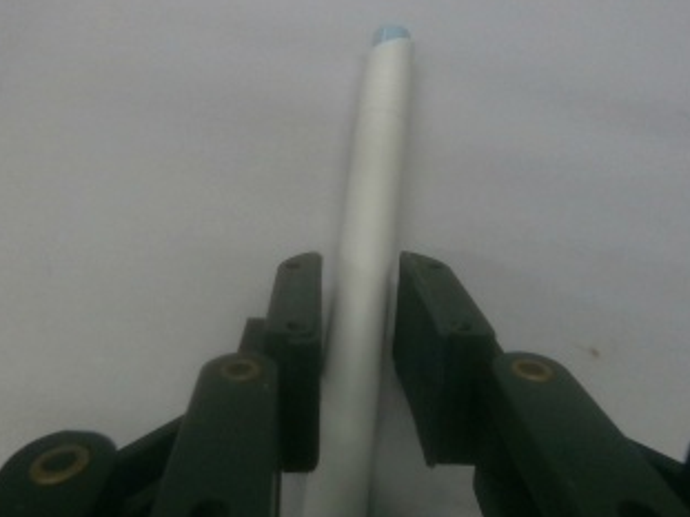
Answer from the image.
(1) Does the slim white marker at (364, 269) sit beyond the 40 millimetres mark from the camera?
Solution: yes
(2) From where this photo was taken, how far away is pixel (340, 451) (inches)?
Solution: 3.3 inches
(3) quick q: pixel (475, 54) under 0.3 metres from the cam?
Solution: yes
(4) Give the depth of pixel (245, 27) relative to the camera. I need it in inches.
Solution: 5.6 inches
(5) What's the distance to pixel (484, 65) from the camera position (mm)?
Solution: 140 millimetres
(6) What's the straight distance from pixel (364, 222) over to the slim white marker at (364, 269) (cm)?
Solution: 1.1 centimetres
